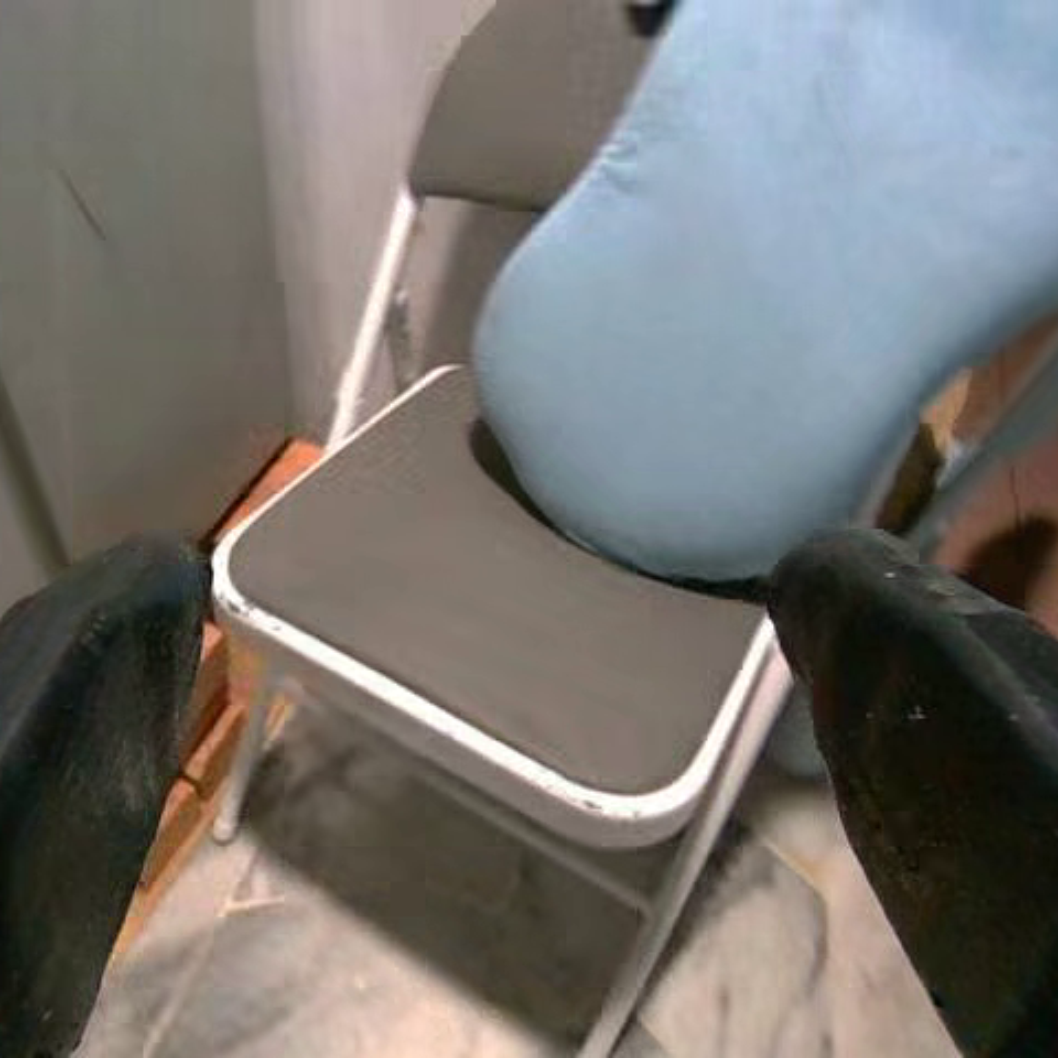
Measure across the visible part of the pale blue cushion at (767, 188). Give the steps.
Actual size ≈ 28.3 cm
Endpoints: (648, 65), (948, 376)
Apparent size = √((948 - 648)² + (376 - 65)²) = 432 px
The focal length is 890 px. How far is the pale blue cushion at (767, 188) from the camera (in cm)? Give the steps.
Distance = focal length · actual size / apparent size = 890 · 28.3 / 432 = 58.3 cm
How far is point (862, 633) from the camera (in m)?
0.084
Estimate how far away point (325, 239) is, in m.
0.958
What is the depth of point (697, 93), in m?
0.578
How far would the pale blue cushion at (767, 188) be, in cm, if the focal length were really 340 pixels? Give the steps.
Distance = focal length · actual size / apparent size = 340 · 28.3 / 432 = 22.3 cm
